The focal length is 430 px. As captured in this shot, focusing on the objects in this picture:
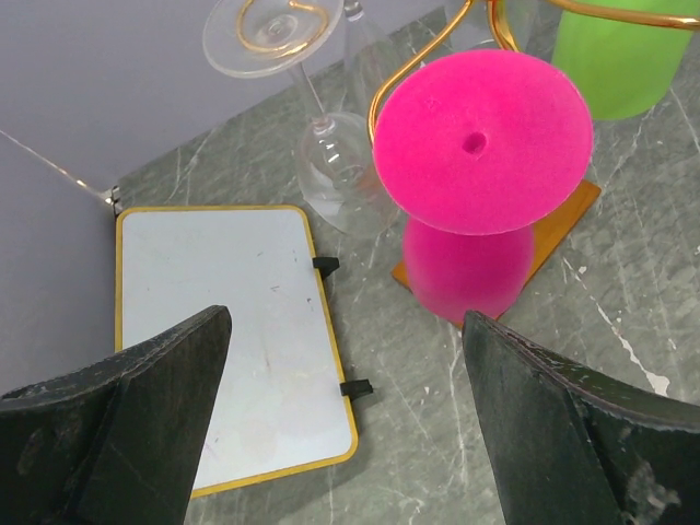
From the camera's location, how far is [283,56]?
18.7 centimetres

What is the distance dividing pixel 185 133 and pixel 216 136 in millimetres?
48

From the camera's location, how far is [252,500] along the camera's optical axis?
446 mm

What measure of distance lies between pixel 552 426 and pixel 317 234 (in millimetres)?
472

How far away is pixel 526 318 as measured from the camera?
442 mm

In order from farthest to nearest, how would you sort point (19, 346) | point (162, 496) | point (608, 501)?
point (19, 346)
point (162, 496)
point (608, 501)

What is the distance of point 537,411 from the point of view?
95 millimetres

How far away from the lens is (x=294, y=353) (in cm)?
44.0

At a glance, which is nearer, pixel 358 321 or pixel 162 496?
pixel 162 496

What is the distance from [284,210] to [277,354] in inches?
7.27

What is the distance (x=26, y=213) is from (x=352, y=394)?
1.488ft

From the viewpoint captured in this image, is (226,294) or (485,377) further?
(226,294)

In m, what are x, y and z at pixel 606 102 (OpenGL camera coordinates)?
(0.178, 0.113, -0.293)

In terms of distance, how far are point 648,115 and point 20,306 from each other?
0.729 metres

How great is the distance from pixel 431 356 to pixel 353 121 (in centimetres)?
27.3

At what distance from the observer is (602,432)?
7.1 centimetres

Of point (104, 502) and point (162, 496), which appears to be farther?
point (162, 496)

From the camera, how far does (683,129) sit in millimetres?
473

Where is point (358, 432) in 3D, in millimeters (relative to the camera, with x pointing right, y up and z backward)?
(10, -174, -444)

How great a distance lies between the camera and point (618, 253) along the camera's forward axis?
1.449 ft

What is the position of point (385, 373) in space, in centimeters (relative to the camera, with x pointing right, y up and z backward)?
(3.9, -11.6, -45.9)

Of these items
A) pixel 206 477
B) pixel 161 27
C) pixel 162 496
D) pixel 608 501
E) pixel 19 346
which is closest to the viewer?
pixel 608 501

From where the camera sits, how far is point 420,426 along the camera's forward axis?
430 millimetres
